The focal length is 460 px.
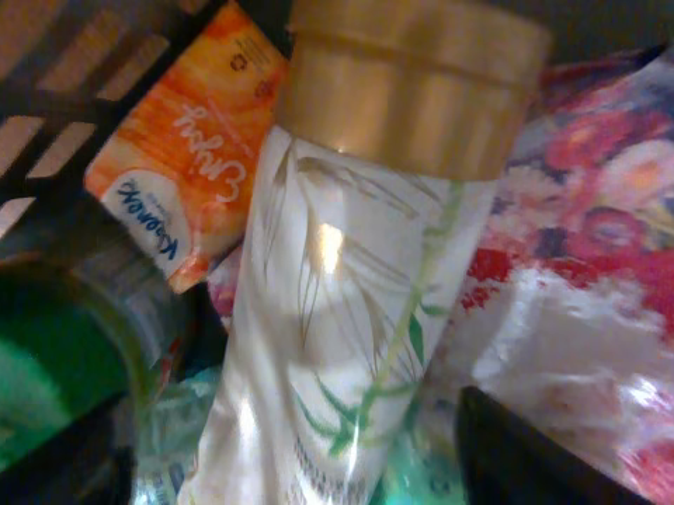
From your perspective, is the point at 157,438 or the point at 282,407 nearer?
the point at 282,407

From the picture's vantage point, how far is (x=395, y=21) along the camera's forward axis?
71 millimetres

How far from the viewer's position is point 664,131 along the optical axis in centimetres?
9.5

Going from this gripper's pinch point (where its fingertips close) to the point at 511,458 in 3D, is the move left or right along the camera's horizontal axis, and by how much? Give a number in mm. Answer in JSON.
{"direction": "right", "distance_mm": 36}

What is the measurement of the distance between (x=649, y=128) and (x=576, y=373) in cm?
5.5

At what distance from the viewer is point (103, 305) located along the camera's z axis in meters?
0.121

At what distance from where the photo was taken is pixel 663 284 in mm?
101

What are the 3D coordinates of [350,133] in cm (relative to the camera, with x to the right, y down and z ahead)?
(0.2, -2.0, 7.6)

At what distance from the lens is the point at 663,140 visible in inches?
3.76

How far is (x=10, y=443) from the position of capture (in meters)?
0.102

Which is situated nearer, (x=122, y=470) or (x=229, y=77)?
(x=122, y=470)

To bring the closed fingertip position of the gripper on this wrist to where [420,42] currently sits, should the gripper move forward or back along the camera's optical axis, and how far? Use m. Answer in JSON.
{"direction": "back", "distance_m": 0.024}

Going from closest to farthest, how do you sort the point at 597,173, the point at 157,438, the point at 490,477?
the point at 490,477 → the point at 597,173 → the point at 157,438

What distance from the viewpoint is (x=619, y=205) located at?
3.95 inches

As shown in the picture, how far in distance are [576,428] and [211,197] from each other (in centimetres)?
11.4

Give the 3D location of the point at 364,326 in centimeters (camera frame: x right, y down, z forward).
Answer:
(0.5, 1.4, 8.5)

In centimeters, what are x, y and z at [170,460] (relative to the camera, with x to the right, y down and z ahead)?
(-5.8, 7.2, 15.3)

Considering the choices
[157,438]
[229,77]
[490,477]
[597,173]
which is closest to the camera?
[490,477]

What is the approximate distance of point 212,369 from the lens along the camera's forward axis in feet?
0.554

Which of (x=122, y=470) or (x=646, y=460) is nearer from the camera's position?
(x=122, y=470)

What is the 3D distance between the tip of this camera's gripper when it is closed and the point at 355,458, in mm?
16

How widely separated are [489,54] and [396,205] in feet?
0.089

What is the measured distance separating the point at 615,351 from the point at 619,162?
42 mm

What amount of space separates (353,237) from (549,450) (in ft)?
0.149

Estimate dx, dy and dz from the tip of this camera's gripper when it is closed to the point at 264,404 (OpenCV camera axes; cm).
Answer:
(-0.9, 0.3, 1.5)

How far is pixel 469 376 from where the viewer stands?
0.382 feet

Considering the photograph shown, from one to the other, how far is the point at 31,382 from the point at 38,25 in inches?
3.07
